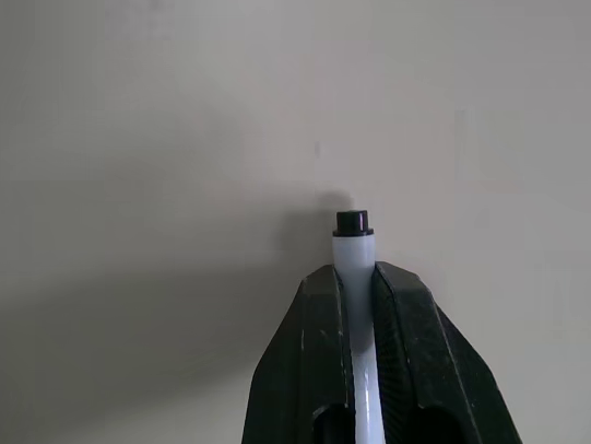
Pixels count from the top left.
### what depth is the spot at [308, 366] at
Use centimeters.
About 6.4 centimeters.

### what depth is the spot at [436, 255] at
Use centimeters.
About 10.6 centimeters.

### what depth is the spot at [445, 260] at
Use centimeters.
About 10.7 centimeters.

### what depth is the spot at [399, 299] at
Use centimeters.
About 7.7 centimeters.

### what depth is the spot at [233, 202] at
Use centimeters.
About 9.8 centimeters.

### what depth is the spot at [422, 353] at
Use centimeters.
About 6.5 centimeters.

